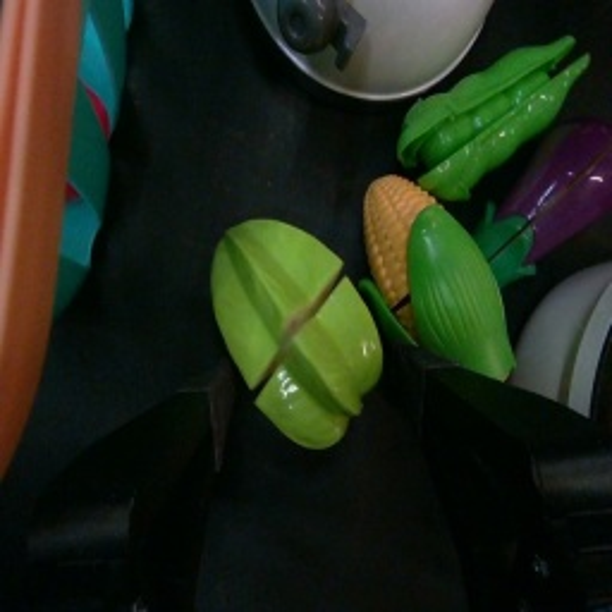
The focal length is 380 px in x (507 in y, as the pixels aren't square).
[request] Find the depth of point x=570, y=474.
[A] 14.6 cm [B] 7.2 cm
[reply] B
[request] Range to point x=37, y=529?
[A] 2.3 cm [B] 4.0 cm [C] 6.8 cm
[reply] C
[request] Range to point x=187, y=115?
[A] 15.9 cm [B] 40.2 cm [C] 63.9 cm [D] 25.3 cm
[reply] A
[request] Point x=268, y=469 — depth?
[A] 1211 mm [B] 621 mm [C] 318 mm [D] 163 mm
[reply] D
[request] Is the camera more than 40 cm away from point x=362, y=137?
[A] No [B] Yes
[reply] A
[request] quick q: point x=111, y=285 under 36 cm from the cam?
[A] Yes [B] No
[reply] A
